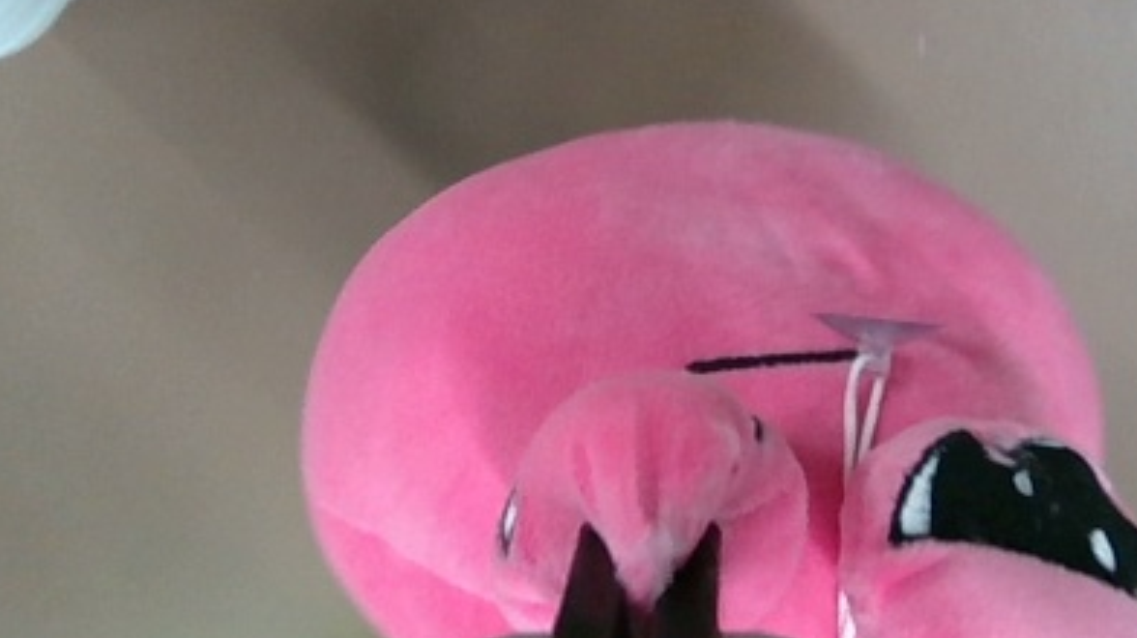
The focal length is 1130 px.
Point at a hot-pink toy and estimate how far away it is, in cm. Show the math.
Position in the image: (648, 332)
Edge pixels: (315, 362), (1099, 471)
Size in the image = sqrt((1099 - 315)^2 + (471 - 362)^2) = 792 px
Actual size: about 13.7 cm
Depth = focal length * actual size / size in the image = 1130 * 13.7 / 792 = 19.5 cm
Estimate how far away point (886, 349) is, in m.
0.188
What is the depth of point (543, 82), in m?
0.541
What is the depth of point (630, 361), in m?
0.187
